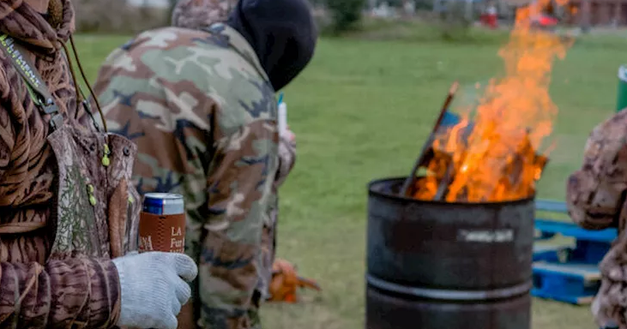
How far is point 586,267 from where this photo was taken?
777cm

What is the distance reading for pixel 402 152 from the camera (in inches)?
575

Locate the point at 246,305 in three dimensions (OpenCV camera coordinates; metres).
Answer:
(-0.25, 0.52, 3.78)

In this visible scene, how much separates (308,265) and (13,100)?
6.71 metres

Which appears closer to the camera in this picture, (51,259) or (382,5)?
(51,259)

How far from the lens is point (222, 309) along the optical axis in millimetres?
3735

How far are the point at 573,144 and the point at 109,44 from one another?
55.8 ft

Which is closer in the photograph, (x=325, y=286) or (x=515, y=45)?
(x=515, y=45)

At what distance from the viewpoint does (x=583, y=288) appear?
7.68 metres

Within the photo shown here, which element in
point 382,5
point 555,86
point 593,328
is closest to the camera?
point 593,328

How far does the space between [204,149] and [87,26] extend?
32.7 metres

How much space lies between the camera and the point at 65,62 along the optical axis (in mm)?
2441

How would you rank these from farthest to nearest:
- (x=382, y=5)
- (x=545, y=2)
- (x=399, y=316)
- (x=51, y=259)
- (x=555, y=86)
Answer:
(x=382, y=5), (x=555, y=86), (x=545, y=2), (x=399, y=316), (x=51, y=259)

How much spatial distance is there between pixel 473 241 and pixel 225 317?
4.53 feet

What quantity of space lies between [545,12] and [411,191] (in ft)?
6.44

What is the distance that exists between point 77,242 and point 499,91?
3834 mm

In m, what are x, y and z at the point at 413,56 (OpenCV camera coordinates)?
(3.27, -3.53, 33.00)

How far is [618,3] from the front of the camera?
5948 cm

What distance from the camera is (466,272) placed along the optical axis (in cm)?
465

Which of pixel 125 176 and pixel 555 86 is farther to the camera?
pixel 555 86

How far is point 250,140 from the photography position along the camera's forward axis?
3694 millimetres

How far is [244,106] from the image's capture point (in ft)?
12.2

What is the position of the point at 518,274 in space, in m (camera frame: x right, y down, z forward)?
(0.96, 0.51, 4.76)
